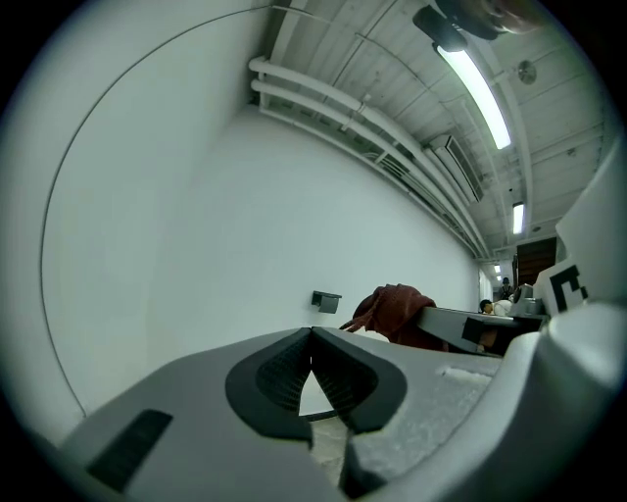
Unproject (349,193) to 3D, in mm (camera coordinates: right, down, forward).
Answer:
(346, -548, 1297)

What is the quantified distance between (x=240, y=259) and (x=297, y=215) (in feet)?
1.651

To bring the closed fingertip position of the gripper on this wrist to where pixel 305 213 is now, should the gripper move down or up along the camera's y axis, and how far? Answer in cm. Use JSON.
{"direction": "up", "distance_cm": 35.1}

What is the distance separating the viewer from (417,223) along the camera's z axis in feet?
5.632

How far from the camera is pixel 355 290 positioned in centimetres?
115.4

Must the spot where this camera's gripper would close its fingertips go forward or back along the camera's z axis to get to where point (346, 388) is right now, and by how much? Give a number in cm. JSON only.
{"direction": "back", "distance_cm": 4.4}

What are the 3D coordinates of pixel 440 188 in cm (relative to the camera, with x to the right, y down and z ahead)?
(172.3, -85.9, 152.4)

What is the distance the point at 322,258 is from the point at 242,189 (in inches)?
30.01

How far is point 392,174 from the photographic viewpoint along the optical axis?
1573 millimetres

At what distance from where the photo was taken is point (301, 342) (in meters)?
0.090

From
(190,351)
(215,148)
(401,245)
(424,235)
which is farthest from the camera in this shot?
(424,235)

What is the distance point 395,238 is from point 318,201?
92.3cm

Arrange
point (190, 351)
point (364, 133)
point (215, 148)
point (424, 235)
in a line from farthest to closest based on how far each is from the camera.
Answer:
1. point (424, 235)
2. point (364, 133)
3. point (215, 148)
4. point (190, 351)

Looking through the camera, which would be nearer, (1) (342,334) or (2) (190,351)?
(1) (342,334)

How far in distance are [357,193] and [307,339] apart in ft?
4.795

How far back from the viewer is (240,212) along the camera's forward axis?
91.4 centimetres

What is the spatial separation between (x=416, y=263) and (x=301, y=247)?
1446 millimetres

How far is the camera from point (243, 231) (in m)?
0.904

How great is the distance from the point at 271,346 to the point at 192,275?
0.973 meters

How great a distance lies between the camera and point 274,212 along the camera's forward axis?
1003 mm

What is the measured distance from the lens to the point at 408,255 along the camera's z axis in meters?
1.506

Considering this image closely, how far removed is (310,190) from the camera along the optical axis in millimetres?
1140

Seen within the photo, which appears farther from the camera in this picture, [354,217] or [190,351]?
[354,217]

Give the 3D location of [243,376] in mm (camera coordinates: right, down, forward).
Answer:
(-28, 51, 48)

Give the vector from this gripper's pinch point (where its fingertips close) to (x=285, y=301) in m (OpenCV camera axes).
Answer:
(-0.181, 0.269, 0.829)

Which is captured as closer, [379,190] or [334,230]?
[334,230]

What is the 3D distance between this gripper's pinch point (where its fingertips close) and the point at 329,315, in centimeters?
102.3
